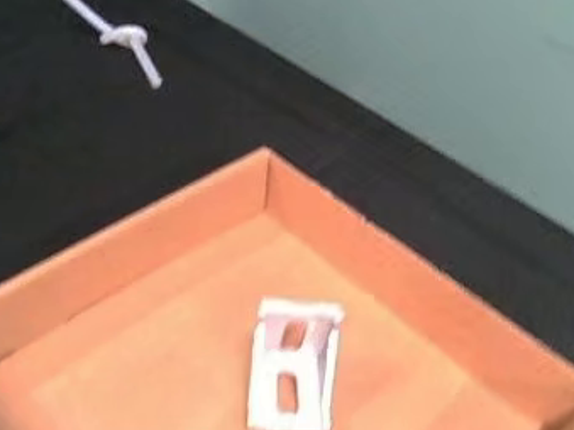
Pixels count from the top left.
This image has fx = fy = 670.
[request] The box floor at (95, 403) — depth in inches? A rough figure will do.
[reply] 11
[request] Length of the straight line joining the surface at (180, 97) and the box floor at (95, 403) in inches? A rough figure will do.
[reply] 9
[request] Compare the depth of the surface at (439, 278) and the surface at (364, 131); which is closer to the camera?
[reply] surface at (439, 278)
